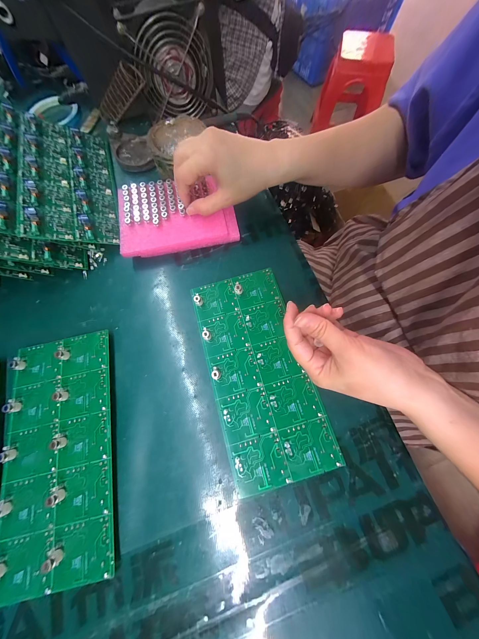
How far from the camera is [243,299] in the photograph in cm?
26.0

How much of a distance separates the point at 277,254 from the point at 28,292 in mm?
350

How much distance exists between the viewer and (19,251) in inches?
9.52

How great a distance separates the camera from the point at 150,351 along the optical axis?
25.1 cm

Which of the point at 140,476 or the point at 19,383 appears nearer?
the point at 140,476

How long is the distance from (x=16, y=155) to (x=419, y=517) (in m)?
0.610

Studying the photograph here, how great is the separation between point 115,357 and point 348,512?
0.949 ft

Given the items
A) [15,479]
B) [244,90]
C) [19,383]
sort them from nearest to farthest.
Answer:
1. [15,479]
2. [19,383]
3. [244,90]

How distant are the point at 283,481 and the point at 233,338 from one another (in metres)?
0.148

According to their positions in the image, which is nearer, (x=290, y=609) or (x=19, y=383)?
(x=290, y=609)

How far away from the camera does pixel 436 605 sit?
0.564ft

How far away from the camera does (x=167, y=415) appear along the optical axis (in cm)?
22.6

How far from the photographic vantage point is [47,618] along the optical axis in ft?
0.590

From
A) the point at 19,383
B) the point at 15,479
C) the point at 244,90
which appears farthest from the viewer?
the point at 244,90

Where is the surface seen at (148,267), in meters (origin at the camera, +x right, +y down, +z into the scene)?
(-0.128, -0.073, 0.290)

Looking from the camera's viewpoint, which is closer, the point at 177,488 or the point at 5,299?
the point at 177,488

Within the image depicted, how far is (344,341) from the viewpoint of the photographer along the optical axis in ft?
0.557

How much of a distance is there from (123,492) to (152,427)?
0.060 meters

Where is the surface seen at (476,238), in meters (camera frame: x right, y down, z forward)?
(0.198, -0.068, 0.173)

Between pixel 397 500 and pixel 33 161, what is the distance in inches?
22.75

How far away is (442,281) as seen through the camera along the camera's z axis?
19.9 cm

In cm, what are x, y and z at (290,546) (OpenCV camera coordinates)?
(4.6, 20.5, 18.8)

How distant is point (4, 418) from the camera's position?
0.224m
